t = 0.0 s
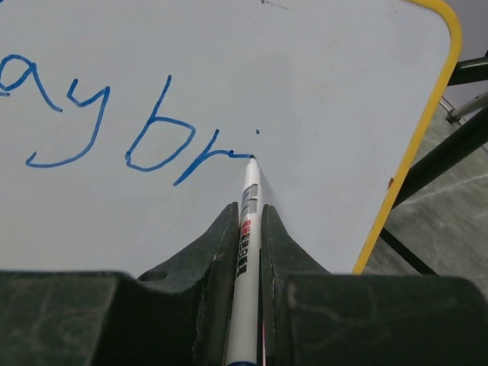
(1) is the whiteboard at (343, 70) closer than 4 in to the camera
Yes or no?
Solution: No
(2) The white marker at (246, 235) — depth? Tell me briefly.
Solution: Somewhere near 5.1 in.
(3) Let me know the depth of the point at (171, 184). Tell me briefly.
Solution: Approximately 8.4 in.
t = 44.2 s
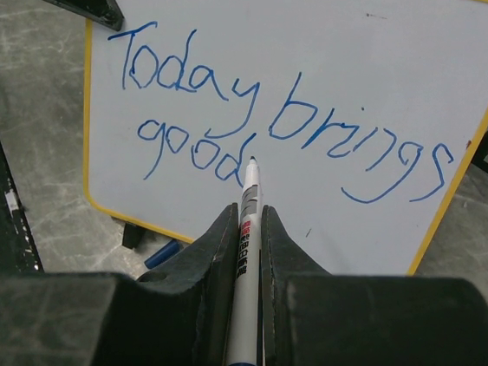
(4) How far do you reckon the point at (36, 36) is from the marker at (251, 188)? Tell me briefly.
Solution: roughly 21.4 in
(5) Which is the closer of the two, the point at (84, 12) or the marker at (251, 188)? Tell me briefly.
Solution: The marker at (251, 188) is in front.
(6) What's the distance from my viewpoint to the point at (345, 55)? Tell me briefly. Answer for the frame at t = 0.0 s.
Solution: Close to 7.2 in.
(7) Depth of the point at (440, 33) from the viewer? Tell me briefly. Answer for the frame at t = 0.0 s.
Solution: Roughly 6.8 in from the viewpoint.
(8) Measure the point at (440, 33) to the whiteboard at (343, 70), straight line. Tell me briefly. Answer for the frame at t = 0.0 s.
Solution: They're about 2.1 in apart.
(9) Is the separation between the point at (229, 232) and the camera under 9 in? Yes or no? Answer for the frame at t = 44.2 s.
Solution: Yes
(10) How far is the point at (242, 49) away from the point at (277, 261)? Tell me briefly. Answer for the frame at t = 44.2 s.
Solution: approx 9.2 in
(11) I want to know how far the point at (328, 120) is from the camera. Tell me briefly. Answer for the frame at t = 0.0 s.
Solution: The depth is 7.7 in.
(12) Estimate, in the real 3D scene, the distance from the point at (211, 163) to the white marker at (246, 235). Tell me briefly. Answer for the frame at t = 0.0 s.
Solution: Straight line: 3.4 in.
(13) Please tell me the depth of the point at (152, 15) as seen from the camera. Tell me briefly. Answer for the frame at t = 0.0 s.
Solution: About 7.3 in.
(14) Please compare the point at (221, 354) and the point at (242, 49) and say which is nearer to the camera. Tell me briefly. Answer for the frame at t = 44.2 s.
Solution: the point at (221, 354)
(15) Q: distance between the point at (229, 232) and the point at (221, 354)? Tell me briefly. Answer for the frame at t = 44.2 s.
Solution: Just about 1.5 in.
